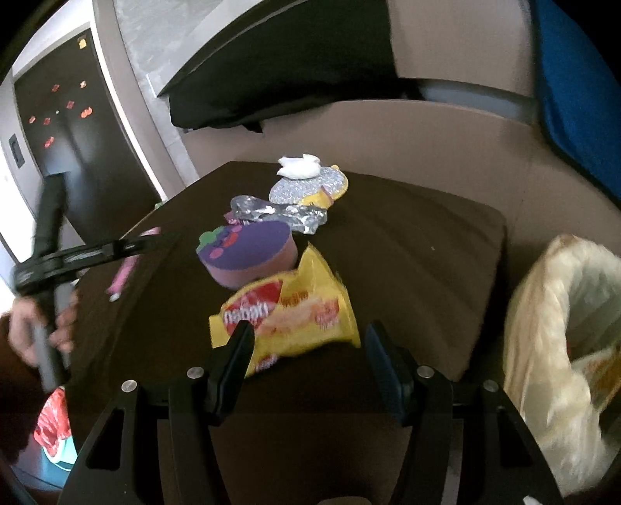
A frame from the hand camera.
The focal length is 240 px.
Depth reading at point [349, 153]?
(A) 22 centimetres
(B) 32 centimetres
(B)
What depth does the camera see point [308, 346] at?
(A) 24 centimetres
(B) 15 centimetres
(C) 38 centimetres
(B)
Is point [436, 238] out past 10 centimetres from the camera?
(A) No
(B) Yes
(B)
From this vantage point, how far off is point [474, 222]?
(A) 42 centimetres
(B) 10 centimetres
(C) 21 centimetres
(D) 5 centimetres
(C)
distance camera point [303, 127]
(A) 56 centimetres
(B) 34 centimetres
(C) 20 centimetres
(B)
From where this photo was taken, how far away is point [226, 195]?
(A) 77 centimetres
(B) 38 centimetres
(B)
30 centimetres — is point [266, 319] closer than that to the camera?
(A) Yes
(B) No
(A)
